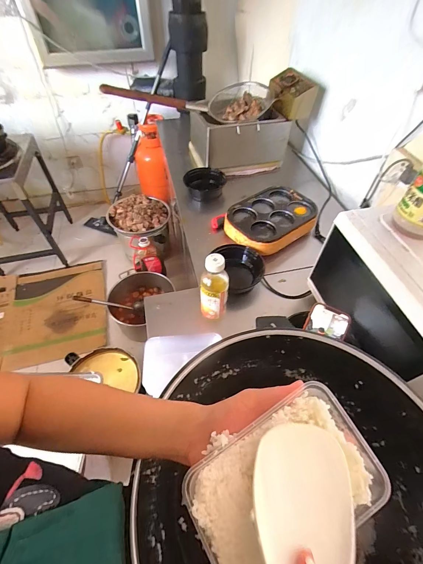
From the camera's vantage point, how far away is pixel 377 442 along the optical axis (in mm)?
426

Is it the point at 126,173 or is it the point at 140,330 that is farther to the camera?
the point at 126,173

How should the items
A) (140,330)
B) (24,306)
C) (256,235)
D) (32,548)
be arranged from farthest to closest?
1. (24,306)
2. (140,330)
3. (256,235)
4. (32,548)

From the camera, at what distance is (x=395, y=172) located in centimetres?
77.1

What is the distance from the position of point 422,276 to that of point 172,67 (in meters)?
1.879

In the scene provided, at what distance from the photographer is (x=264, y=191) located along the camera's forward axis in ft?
3.181

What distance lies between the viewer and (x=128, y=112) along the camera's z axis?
1885 millimetres

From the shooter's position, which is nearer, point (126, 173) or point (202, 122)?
point (202, 122)

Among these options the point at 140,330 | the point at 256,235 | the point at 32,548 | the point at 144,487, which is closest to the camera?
the point at 32,548

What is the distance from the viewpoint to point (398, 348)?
1.622 feet

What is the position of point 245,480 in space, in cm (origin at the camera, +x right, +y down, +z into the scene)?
(3.0, 17.6, 24.1)

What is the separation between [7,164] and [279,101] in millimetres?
1499

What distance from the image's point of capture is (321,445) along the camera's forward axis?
0.851 ft

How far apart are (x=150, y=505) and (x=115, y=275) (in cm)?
179.2

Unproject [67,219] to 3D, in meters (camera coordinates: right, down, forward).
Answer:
(-1.152, -0.500, 2.174)

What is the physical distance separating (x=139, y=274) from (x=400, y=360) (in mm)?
1339

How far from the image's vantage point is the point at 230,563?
0.721ft

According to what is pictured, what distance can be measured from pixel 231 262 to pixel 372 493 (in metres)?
0.641

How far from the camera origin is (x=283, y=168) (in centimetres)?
125.4

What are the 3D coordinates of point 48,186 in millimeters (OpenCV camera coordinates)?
(-1254, -735, 2089)

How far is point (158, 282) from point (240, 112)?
3.127 ft

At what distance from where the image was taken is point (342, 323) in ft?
1.915
